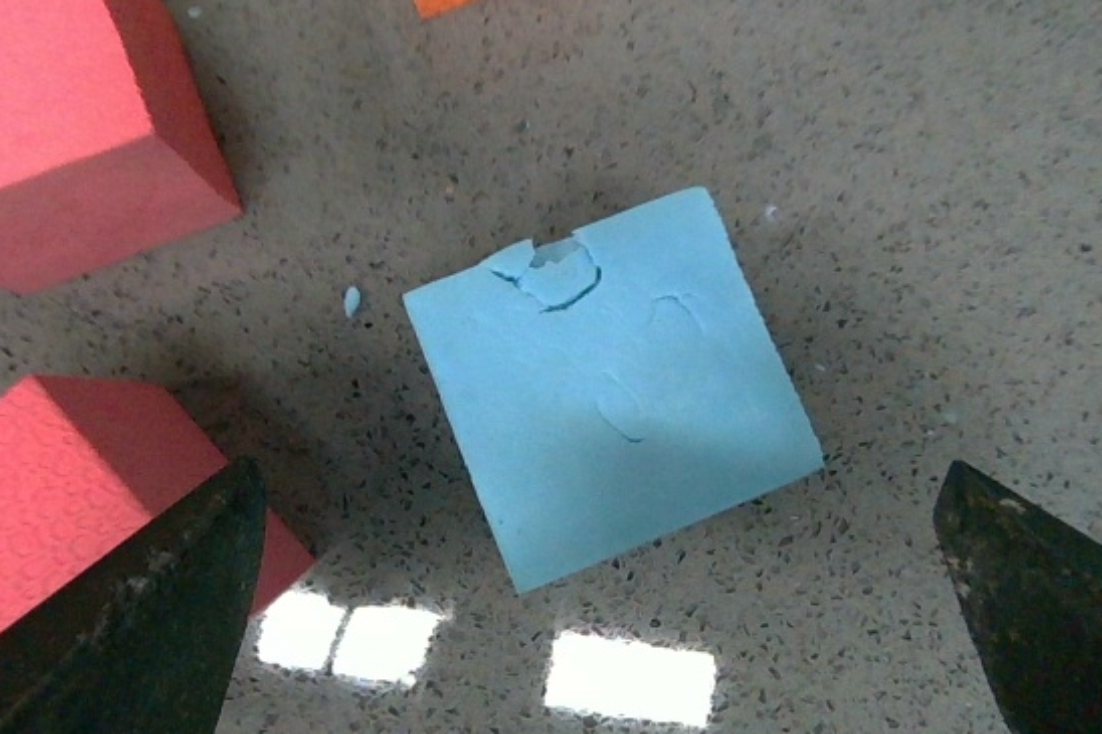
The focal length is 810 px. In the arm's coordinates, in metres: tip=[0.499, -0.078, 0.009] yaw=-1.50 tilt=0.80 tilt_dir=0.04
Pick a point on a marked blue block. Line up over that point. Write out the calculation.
Marked blue block: pixel (622, 401)
Spot straight below the gripper: (558, 528)
Offset right in the image ≈ 0.011 m
Offset up in the image ≈ 0.022 m
Image right, in the arm's axes = (cos(yaw), sin(yaw)) = (cos(-1.50), sin(-1.50)) = (0.071, -0.997)
Image up, in the arm's axes = (-sin(yaw), cos(yaw)) = (0.997, 0.071)
Move = offset right · image right + offset up · image up = 0.011 · (0.071, -0.997) + 0.022 · (0.997, 0.071) = (0.023, -0.009) m
New position = tip + move = (0.499, -0.078) + (0.023, -0.009) = (0.522, -0.087) m
Length of the move = √(0.023² + (-0.009)²) = 0.025 m
Lined up to begin with (within 0.02 m)? 0.025 ≥ 0.02, so no
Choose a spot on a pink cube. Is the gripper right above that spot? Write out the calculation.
Pink cube: pixel (49, 151)
Spot straight below the gripper: (558, 528)
Offset right in the image ≈ -0.093 m
Offset up in the image ≈ 0.063 m
Image right, in the arm's axes = (cos(yaw), sin(yaw)) = (cos(-1.50), sin(-1.50)) = (0.071, -0.997)
Image up, in the arm's axes = (-sin(yaw), cos(yaw)) = (0.997, 0.071)
Move = offset right · image right + offset up · image up = -0.093 · (0.071, -0.997) + 0.063 · (0.997, 0.071) = (0.056, 0.097) m
New position = tip + move = (0.499, -0.078) + (0.056, 0.097) = (0.555, 0.019) m
Length of the move = √(0.056² + 0.097²) = 0.112 m
Lined up (within 0.02 m)? 0.112 ≥ 0.02, so no
